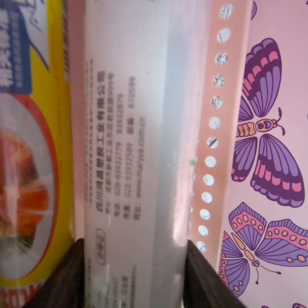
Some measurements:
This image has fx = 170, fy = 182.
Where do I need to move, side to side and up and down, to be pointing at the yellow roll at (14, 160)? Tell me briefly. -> Jog 4.4 cm left and 5.6 cm up.
